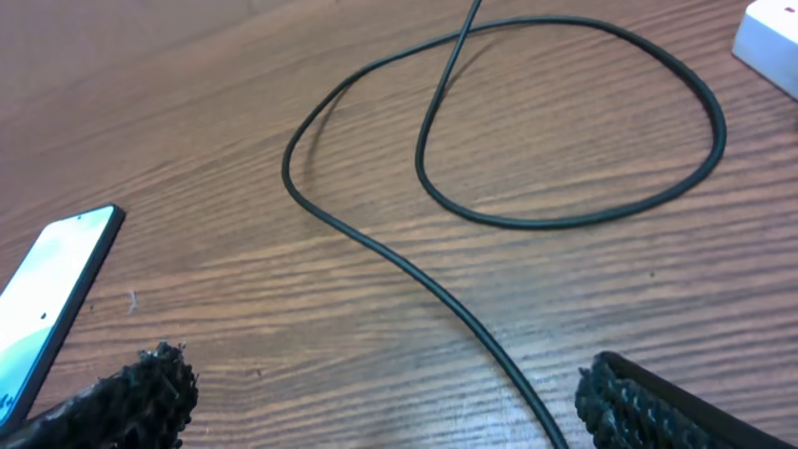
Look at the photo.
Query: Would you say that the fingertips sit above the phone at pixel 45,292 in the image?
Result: no
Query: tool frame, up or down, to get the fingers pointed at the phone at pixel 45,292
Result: down
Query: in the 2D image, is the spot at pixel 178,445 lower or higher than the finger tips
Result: lower
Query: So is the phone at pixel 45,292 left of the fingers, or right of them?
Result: left
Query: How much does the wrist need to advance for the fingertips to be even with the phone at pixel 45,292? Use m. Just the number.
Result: 0.153
